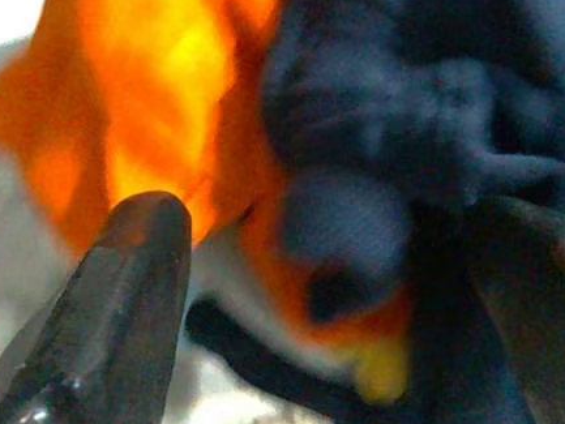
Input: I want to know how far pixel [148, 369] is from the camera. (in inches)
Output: around 3 inches
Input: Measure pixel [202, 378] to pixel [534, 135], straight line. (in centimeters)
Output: around 75 centimeters
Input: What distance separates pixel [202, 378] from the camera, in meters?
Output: around 0.79 meters
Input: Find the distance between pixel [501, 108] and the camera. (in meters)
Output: around 0.10 meters
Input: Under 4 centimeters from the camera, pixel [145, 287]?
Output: nope
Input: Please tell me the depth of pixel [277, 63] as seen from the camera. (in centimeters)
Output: around 11 centimeters
